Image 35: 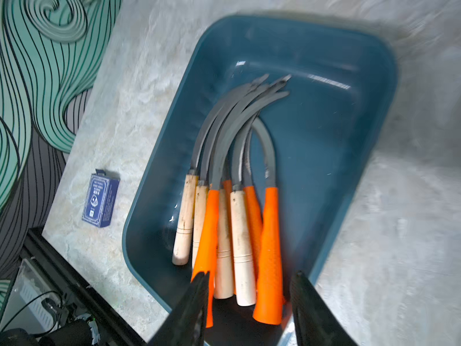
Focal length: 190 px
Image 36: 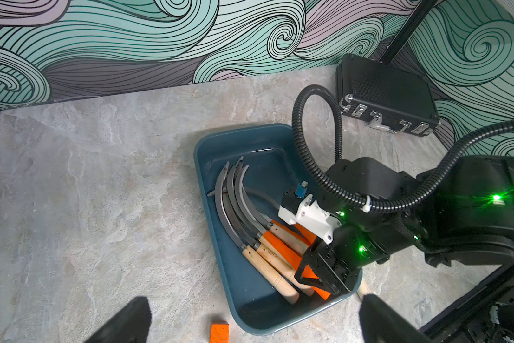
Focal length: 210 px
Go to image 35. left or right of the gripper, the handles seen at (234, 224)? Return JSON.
{"value": "left"}
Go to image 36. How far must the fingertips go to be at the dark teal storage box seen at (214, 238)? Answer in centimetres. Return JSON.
{"value_cm": 27.7}
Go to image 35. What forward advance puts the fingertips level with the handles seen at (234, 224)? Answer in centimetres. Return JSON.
{"value_cm": 13.8}
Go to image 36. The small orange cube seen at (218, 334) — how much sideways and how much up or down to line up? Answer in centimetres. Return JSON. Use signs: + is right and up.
{"right_cm": -5.8, "up_cm": -27.0}
